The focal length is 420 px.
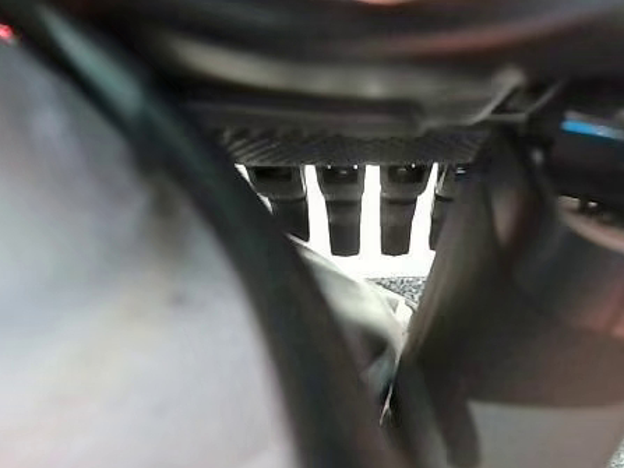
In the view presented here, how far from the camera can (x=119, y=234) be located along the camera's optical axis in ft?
0.209

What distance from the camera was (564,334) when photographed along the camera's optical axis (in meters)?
0.058

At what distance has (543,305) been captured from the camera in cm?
5.8

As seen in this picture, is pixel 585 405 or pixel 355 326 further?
pixel 355 326

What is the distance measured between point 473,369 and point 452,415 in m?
0.011

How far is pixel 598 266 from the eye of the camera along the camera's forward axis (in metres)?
0.053

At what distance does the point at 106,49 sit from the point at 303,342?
0.048 m

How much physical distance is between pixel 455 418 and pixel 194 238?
5.4 centimetres

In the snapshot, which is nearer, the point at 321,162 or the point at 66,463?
the point at 66,463

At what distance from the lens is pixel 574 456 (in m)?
0.066

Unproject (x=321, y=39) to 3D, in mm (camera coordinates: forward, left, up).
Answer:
(55, -2, 24)

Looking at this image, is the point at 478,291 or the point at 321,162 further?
the point at 321,162

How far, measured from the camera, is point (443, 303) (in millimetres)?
74

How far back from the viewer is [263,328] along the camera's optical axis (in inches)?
2.61

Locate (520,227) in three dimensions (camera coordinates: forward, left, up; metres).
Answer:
(0.059, -0.030, 0.001)

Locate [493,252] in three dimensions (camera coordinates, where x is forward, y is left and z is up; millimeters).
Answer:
(63, -28, -3)

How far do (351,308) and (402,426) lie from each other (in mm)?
29

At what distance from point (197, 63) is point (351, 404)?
0.180 feet

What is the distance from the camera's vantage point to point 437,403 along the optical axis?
7.5cm

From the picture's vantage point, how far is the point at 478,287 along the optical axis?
0.215 feet
